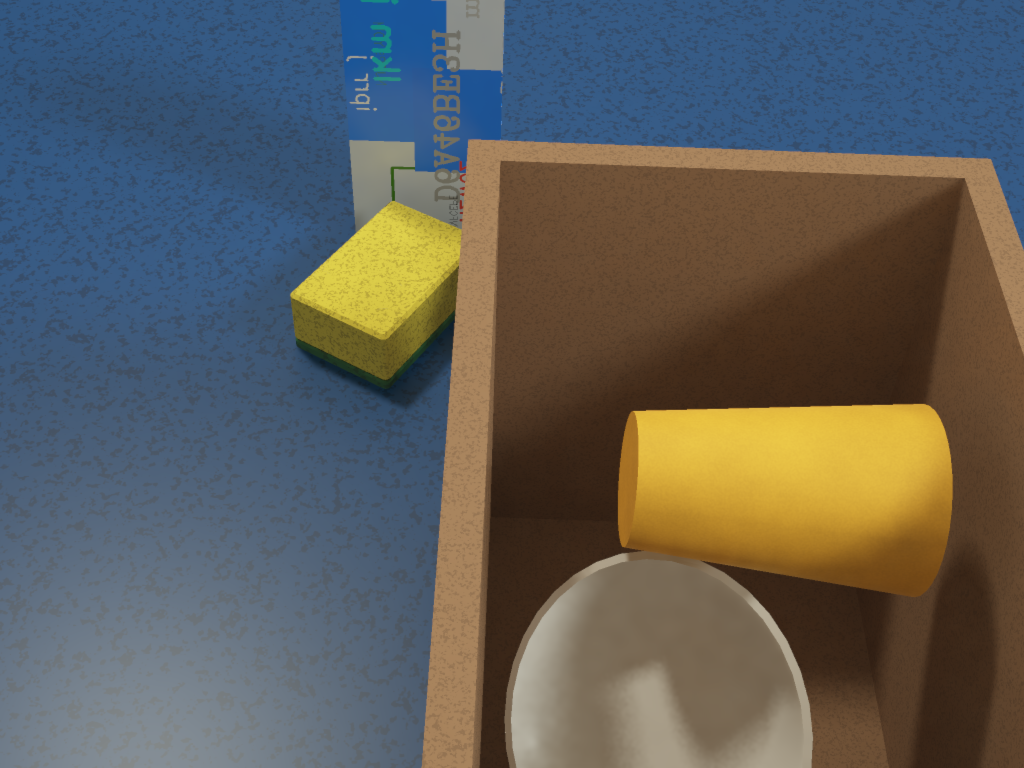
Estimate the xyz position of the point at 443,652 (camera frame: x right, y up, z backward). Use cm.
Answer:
(-1.8, -7.2, -36.3)

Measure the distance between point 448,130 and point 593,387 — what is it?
224 millimetres

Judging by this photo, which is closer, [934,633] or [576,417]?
[934,633]

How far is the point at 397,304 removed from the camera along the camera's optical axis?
0.72m

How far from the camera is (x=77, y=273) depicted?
785 mm

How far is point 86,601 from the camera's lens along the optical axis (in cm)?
63.1

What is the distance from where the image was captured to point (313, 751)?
0.58 metres

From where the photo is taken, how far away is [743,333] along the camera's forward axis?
0.57 m

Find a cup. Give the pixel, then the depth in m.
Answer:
(793, 491), 0.445 m

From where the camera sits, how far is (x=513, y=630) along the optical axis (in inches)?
24.55

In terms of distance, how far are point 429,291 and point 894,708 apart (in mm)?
316

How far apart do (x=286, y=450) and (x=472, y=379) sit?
287mm

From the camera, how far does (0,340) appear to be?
746mm

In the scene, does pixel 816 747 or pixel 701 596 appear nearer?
pixel 701 596

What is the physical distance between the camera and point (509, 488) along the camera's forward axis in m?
0.65

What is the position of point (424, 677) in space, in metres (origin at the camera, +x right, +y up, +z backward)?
(-0.039, -0.131, -0.609)

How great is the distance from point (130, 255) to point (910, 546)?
51.5 cm

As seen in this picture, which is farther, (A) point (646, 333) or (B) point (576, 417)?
(B) point (576, 417)
